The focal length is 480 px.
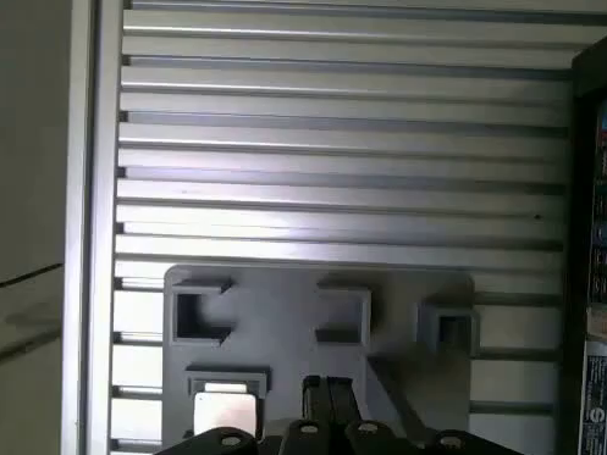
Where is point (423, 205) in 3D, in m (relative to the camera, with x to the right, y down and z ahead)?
(0.084, -0.015, 0.344)

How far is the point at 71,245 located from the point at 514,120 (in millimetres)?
327

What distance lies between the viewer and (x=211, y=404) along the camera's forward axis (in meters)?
0.32

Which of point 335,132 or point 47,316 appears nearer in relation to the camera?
point 335,132

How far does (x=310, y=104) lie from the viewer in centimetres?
34.4

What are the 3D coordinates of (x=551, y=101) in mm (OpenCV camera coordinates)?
(173, -88, 344)

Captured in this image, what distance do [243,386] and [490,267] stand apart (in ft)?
0.63

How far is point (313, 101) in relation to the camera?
34.4cm

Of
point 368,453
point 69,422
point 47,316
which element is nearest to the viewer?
point 368,453

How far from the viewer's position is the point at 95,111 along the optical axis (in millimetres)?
348

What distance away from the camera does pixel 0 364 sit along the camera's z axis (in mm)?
1149

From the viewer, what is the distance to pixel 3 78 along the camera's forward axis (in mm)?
1163

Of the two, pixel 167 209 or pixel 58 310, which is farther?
pixel 58 310

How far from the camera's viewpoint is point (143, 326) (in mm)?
343

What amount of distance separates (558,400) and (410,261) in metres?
0.14

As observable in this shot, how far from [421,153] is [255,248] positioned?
5.31 inches

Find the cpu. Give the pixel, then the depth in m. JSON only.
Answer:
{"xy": [225, 412], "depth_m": 0.320}

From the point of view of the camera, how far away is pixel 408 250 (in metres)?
0.34

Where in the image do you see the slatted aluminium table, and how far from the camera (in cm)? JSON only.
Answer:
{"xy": [338, 133], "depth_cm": 34.4}
